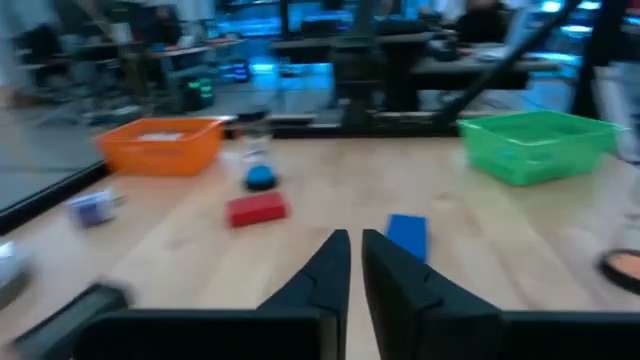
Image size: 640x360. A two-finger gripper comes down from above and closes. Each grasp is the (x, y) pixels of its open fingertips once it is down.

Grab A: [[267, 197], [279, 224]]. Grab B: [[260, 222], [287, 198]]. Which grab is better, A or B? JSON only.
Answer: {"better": "A", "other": "slips"}

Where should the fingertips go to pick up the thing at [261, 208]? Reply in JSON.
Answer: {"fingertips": [[218, 221], [298, 210]]}

